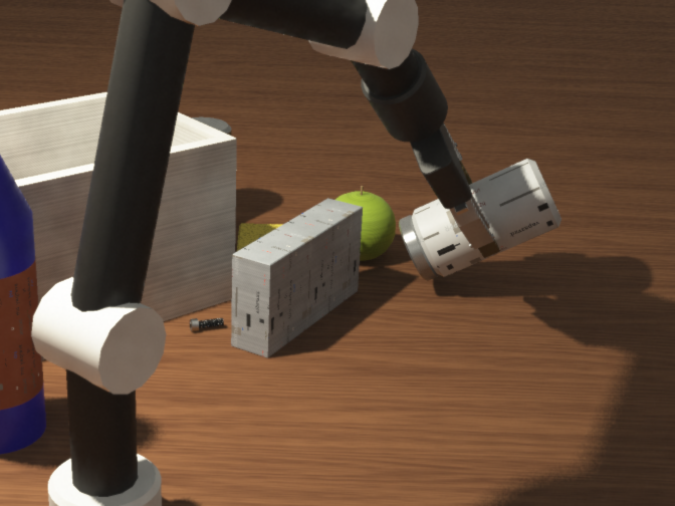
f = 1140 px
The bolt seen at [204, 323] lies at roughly 1.08 m from the camera.
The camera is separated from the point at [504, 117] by 1.76 m.
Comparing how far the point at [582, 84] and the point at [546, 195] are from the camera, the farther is the point at [582, 84].
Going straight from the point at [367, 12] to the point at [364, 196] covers 0.39 m.
